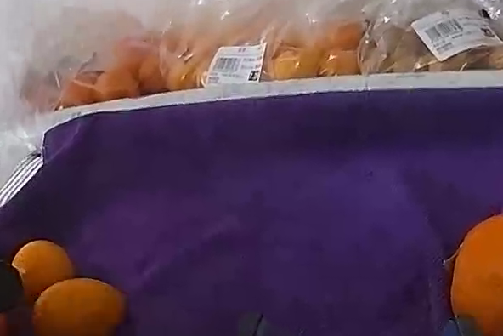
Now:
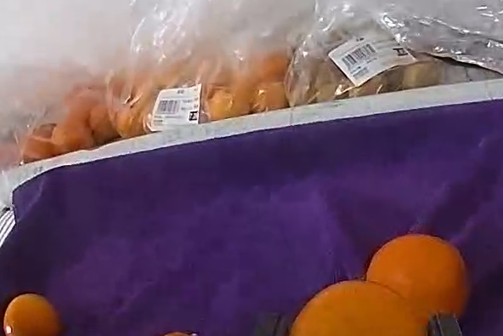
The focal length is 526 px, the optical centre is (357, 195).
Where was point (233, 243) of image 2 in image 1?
[288, 212]
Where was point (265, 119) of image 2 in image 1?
[335, 82]
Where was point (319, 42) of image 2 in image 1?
[401, 10]
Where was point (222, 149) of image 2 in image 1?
[283, 110]
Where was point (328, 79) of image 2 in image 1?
[408, 51]
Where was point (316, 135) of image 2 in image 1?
[395, 104]
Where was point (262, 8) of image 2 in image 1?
out of view
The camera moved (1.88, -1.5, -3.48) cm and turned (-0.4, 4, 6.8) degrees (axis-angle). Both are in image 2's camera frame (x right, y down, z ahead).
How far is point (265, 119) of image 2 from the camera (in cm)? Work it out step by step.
In image 1: (335, 82)
Lens distortion: small
Without the rotation = (335, 82) rotated by (0.4, -4, -6.8) degrees = (284, 83)
Parallax in y = 83 - 119 = -36 px
Pixels from centre = 83 - 195 = -112 px
Depth = (focal length · move down - pixels from centre · move ahead) / parallax = (526 · (-1.5) - (-112) · (-3.48)) / (-36) = (-789 - 389.76) / (-36) = -1178.76 / (-36) = 32.7 cm
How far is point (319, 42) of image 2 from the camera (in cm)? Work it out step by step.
In image 1: (401, 10)
Lens distortion: too large to triangulate
Depth ≈ 36.1 cm
